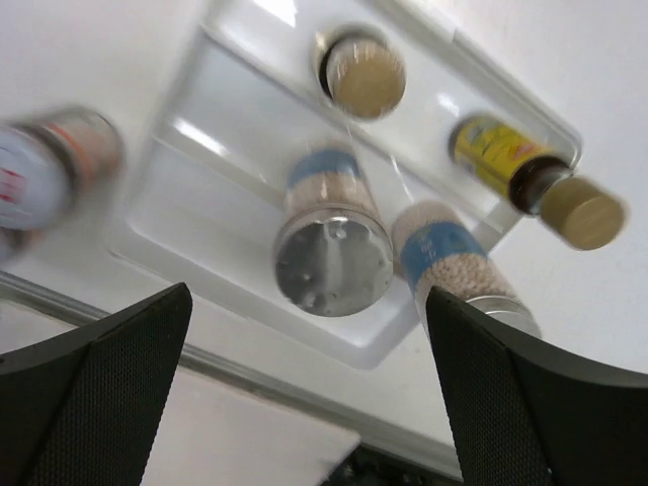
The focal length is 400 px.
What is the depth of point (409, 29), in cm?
27.1
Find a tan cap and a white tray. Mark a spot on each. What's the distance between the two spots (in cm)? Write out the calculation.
Tan cap: pixel (577, 210), depth ≈ 17.6 cm
White tray: pixel (198, 218), depth ≈ 33.9 cm
Difference in the image plane ≈ 22.1 cm
Depth difference = 33.9 − 17.6 = 16.3 cm
Distance = √(difference in the image plane² + depth difference²) = √(22.1² + 16.3²) = 27.5 cm
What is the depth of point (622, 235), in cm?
35.9
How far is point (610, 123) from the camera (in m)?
0.313
